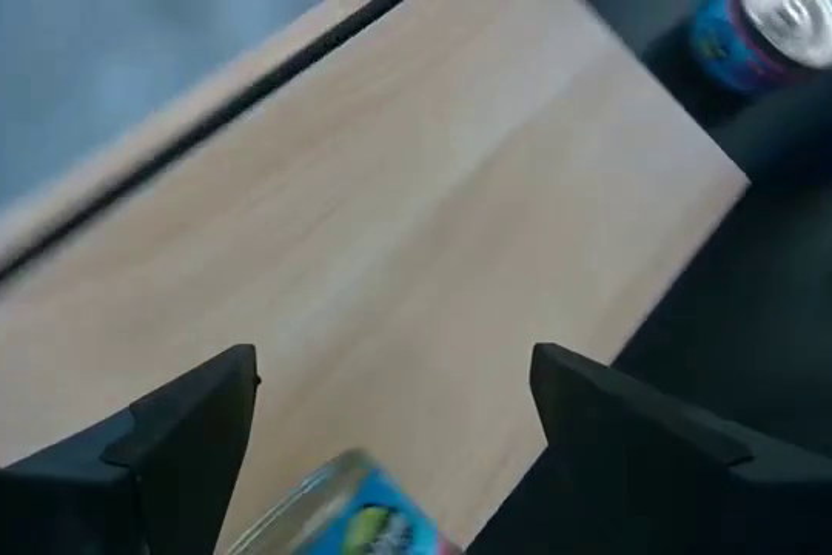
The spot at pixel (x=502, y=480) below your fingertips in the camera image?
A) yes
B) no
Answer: A)
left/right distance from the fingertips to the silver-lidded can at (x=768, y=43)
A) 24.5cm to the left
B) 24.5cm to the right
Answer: B)
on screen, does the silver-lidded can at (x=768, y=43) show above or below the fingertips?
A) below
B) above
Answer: B)
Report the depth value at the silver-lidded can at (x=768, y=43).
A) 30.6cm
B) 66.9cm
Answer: A)
